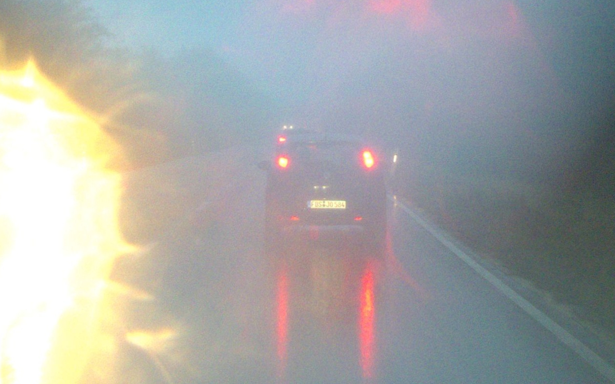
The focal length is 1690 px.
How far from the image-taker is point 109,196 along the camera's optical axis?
22813 mm

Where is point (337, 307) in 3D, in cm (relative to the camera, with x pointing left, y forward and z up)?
(-40, 2203, -149)

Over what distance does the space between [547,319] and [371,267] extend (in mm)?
8391

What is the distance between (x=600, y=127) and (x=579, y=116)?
2.59 feet

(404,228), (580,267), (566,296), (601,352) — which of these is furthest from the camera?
(404,228)

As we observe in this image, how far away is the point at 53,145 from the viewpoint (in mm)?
22728

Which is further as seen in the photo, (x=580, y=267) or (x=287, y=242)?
(x=287, y=242)

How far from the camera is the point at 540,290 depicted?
1630cm

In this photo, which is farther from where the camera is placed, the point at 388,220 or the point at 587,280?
the point at 388,220

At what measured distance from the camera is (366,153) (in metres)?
22.0

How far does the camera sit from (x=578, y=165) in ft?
131

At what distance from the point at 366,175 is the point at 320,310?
6.06 feet

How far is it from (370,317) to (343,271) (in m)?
0.71

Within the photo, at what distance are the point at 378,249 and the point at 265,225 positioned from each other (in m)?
1.50

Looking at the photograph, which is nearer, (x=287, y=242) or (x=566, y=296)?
(x=566, y=296)

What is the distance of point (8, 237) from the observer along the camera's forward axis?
2258 cm

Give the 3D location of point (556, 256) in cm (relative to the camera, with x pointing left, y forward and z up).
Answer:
(-280, 1897, -72)

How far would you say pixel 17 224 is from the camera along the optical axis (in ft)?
74.0

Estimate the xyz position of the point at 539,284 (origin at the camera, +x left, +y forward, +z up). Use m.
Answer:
(-2.33, 16.91, -0.92)

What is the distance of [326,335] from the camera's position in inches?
866

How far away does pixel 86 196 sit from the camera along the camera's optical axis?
2273 cm

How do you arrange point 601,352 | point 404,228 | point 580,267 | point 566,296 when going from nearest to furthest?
1. point 601,352
2. point 566,296
3. point 580,267
4. point 404,228

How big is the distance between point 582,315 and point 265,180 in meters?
8.31
